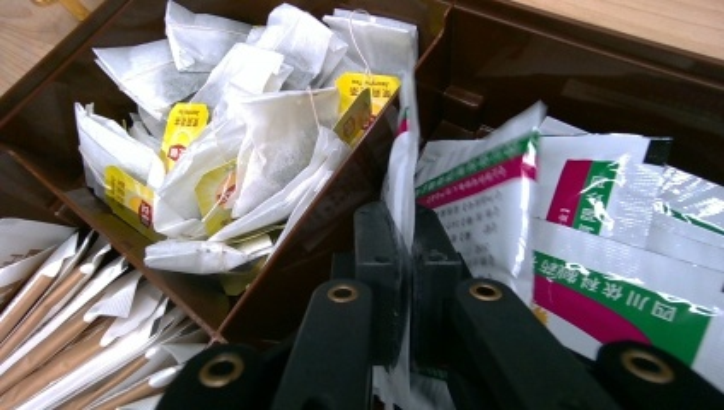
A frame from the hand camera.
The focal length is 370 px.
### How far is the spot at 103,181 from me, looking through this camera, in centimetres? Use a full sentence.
From the viewpoint of this photo, the spot at 103,181 is 14.3 centimetres away.

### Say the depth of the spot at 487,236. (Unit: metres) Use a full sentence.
The spot at 487,236 has a depth from the camera of 0.110 metres.

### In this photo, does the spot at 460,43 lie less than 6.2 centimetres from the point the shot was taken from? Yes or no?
no

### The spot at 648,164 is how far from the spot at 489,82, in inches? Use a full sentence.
The real-world distance between the spot at 489,82 and the spot at 648,164 is approximately 2.4 inches.

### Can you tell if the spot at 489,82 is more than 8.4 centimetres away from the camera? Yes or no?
yes

